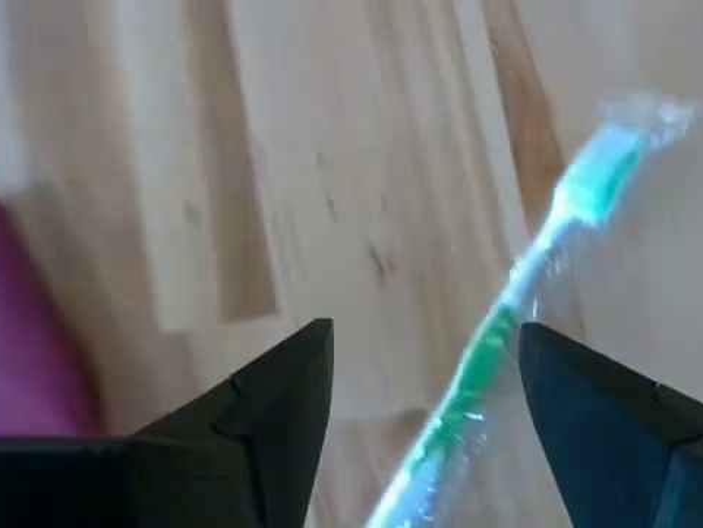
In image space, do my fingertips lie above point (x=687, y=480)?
Yes.
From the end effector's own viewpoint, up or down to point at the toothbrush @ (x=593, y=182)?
Up.
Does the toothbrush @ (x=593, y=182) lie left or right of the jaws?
Right.
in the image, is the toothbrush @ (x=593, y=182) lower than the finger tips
No.
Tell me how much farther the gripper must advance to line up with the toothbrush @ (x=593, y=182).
Approx. 5.3 cm.
